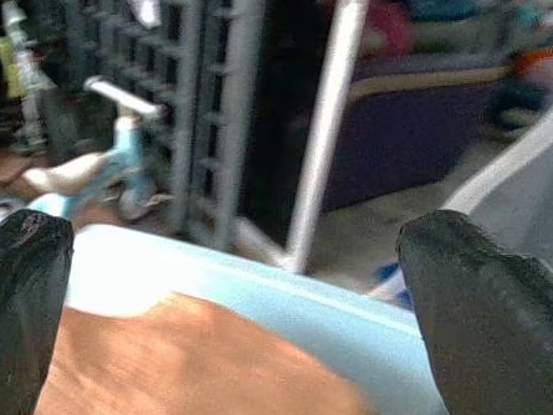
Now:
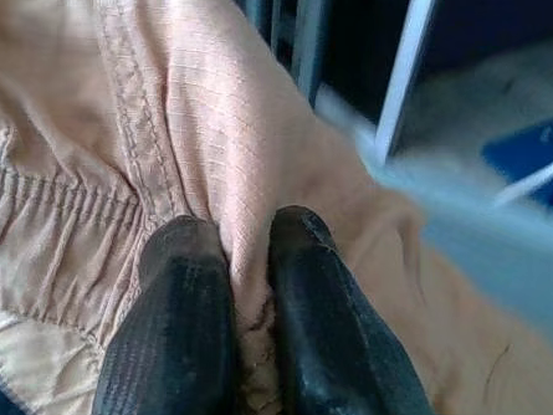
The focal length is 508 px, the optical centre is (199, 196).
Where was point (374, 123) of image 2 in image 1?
[283, 249]
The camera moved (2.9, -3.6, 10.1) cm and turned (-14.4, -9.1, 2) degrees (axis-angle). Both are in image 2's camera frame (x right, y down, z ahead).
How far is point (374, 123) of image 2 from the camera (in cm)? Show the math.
In image 1: (283, 249)
Lens distortion: small
With the camera's turn undone = (283, 249) rotated by (14.4, 9.1, -2) degrees = (370, 115)
Parallax in y = 115 - 123 = -8 px, too small to triangulate
Depth ≈ 110.1 cm
